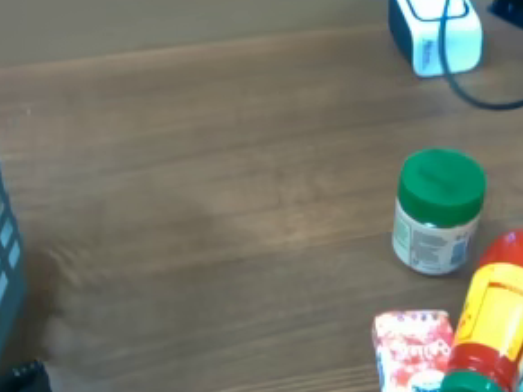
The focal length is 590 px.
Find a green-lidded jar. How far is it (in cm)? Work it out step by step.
Pixel: (441, 189)
Edges: (427, 274), (448, 149)
Size in pixels = √((448 − 427)² + (274 − 149)²) = 127 px
Real size ≈ 10.1 cm
Distance from the camera = focal length × real size ÷ size in pixels = 590 × 10.1 ÷ 127 = 46.9 cm
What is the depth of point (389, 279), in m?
0.477
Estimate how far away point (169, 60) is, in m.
0.736
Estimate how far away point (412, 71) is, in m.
0.717
